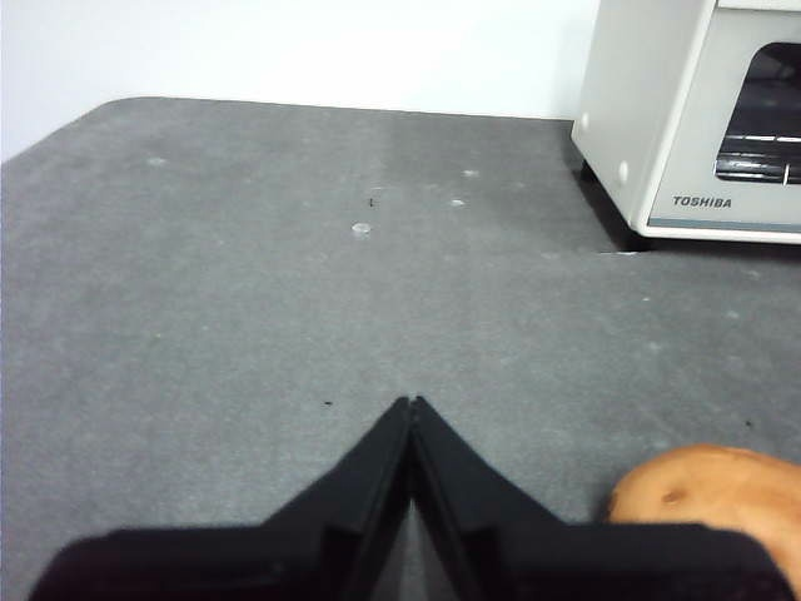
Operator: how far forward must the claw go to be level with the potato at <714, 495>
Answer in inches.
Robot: 2.2
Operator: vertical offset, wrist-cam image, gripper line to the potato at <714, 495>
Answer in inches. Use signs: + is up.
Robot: -2.4
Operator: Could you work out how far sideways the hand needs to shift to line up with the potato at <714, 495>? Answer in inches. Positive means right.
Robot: 4.1
